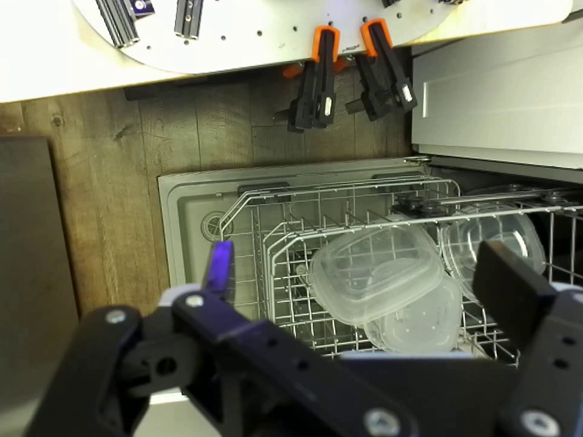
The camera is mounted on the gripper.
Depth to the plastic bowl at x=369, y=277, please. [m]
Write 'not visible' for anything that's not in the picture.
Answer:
0.715 m or so.
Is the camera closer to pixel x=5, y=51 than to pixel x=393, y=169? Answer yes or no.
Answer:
Yes
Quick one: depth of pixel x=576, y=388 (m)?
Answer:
Estimated at 0.079 m.
